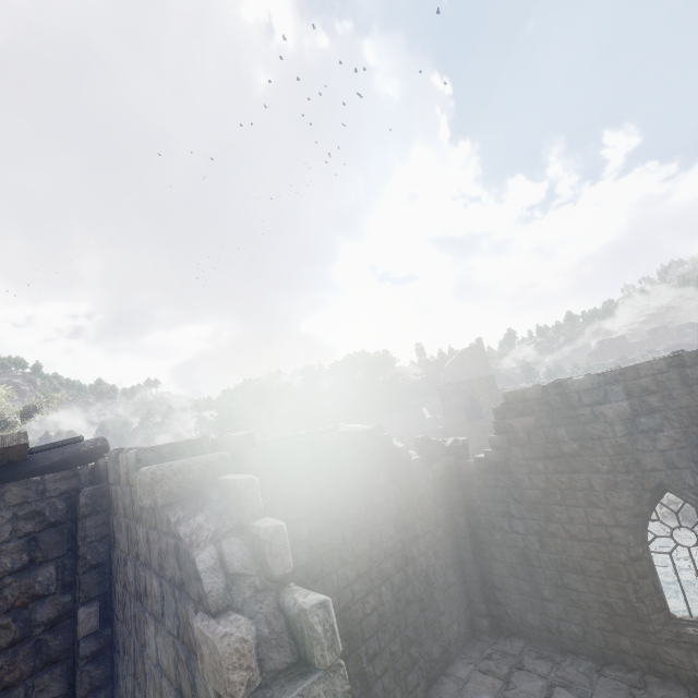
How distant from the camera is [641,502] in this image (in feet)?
26.7

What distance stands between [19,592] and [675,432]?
39.6ft

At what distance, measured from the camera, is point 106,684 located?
15.1ft

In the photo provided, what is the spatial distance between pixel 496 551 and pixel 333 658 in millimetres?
10257

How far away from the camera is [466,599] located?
10562mm

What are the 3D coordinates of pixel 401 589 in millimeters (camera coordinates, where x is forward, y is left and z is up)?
(8953, -1357, -6169)

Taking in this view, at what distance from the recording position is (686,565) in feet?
68.4

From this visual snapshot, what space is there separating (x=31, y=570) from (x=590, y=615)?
11790mm

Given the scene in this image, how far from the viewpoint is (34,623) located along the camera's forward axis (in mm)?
4539

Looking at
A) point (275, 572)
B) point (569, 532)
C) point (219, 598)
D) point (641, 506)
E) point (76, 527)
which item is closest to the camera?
point (219, 598)

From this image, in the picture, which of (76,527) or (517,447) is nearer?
(76,527)

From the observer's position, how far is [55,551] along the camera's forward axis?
4.89 metres

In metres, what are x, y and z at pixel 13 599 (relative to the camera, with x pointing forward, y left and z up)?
(4.49, 4.32, -3.22)

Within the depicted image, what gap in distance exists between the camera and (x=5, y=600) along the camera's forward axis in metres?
4.45

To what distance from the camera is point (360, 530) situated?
8.54m

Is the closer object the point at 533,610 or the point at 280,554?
the point at 280,554

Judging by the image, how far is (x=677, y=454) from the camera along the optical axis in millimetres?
7734

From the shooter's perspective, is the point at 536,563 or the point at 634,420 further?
the point at 536,563

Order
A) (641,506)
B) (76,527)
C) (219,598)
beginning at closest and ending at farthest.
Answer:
1. (219,598)
2. (76,527)
3. (641,506)

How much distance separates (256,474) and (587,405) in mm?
8257

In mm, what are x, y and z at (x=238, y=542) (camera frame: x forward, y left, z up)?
(2748, 872, -1524)

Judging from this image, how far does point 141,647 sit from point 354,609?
548 cm

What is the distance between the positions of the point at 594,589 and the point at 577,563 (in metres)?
0.62
